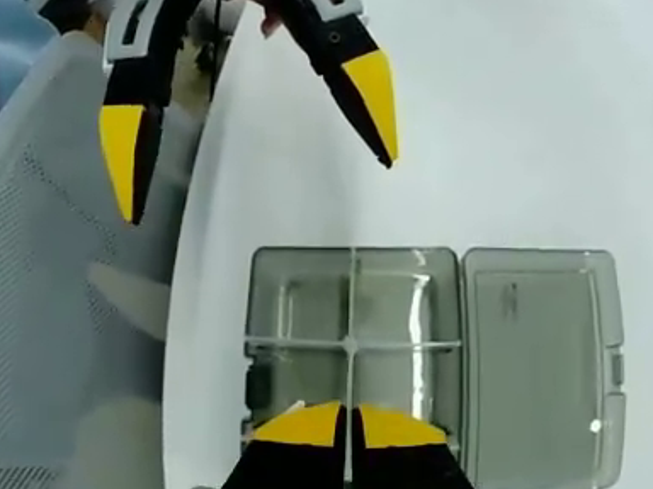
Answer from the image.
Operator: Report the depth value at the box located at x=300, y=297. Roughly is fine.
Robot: about 24 centimetres
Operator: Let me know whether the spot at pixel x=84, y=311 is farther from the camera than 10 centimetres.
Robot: yes
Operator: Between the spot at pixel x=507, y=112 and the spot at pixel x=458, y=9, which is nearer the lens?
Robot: the spot at pixel x=507, y=112
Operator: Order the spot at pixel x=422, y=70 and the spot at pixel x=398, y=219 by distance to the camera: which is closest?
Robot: the spot at pixel x=398, y=219
